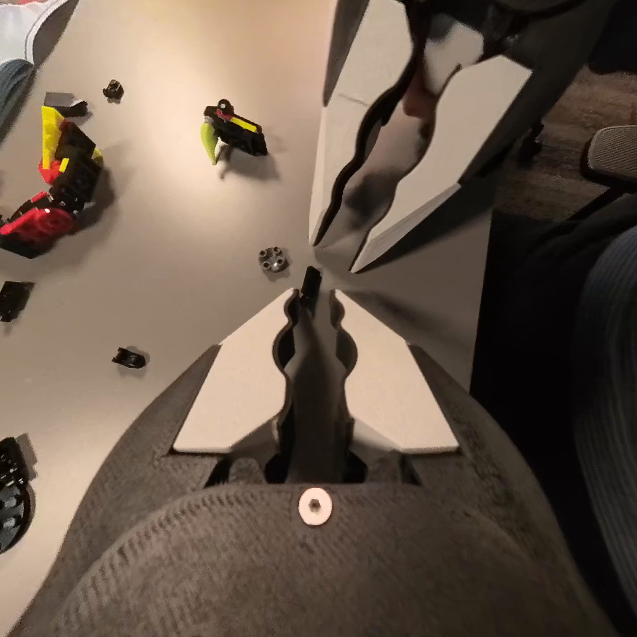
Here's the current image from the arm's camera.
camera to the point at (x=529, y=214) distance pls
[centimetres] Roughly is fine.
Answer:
The depth is 97 centimetres.
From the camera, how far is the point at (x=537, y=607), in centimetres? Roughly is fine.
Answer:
It's about 4 centimetres away.
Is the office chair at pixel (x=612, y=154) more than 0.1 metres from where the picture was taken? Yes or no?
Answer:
yes
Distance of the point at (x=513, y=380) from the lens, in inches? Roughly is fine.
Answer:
Looks like 8 inches.
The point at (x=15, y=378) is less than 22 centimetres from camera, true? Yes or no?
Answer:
yes
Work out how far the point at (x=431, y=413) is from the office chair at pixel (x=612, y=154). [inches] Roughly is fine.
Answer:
Roughly 16 inches in a straight line.
